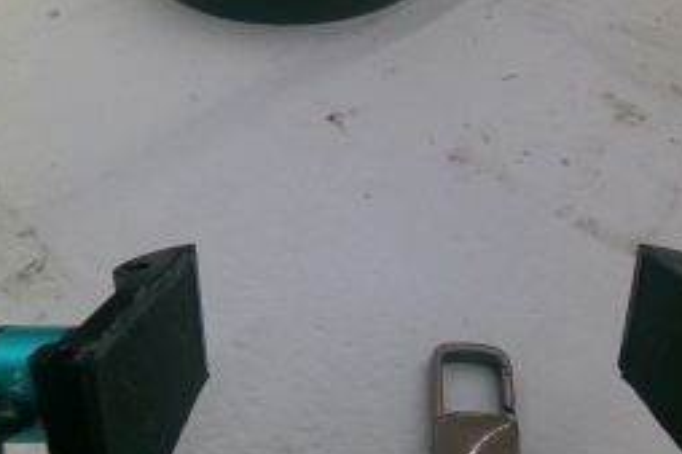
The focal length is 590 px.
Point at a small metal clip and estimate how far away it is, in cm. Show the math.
Position in the image: (473, 436)
Edges: (433, 424), (514, 418)
Size in the image = √((514 - 433)² + (424 - 418)²) = 81 px
Physical size ≈ 2.0 cm
Depth = focal length · physical size / size in the image = 590 · 2.0 / 81 = 14.6 cm
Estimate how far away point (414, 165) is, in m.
0.213
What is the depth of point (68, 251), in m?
0.184
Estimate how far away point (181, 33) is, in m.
0.265
